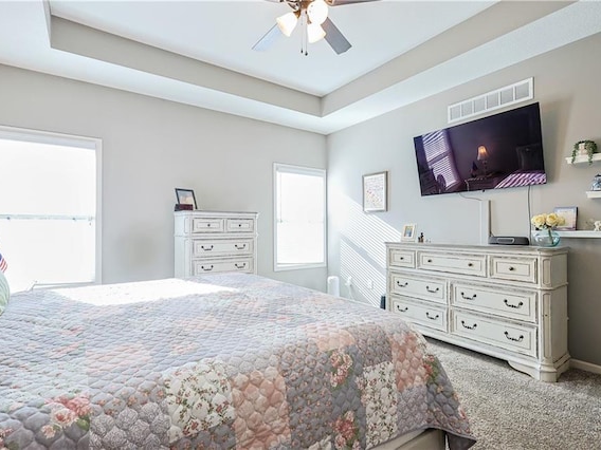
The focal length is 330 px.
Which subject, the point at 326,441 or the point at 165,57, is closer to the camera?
the point at 326,441

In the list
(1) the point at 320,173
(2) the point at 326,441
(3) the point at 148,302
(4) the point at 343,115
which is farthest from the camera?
(1) the point at 320,173

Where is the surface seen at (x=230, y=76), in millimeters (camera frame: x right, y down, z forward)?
(-796, -1680, 3746)

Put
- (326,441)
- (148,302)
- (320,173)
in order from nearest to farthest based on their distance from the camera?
(326,441), (148,302), (320,173)

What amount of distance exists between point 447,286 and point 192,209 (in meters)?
2.78

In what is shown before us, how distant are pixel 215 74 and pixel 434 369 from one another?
3.53 meters

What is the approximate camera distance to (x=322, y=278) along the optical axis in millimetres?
5217

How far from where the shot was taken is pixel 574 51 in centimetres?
274

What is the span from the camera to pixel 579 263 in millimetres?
2720

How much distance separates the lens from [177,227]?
12.3ft

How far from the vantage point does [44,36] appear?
2623 mm

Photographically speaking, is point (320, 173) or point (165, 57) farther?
point (320, 173)

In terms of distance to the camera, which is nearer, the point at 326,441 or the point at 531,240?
the point at 326,441

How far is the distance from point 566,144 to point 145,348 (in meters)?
3.40

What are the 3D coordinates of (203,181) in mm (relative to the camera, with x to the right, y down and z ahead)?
(-1214, -551, 4152)

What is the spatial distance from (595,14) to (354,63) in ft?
6.45

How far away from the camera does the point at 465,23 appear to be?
2.90m

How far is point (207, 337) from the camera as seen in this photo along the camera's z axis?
1.19m

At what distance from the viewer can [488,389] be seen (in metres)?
2.32

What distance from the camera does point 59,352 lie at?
3.43ft

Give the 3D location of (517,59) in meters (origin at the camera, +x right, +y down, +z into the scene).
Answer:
(1.97, -1.50, 3.03)

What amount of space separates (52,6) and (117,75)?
27.9 inches

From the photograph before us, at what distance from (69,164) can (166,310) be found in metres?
2.73
